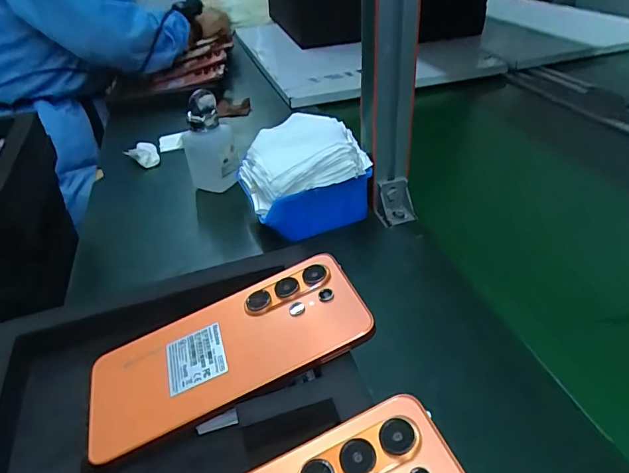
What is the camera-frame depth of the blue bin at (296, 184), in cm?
51.5
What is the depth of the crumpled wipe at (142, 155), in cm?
71.9
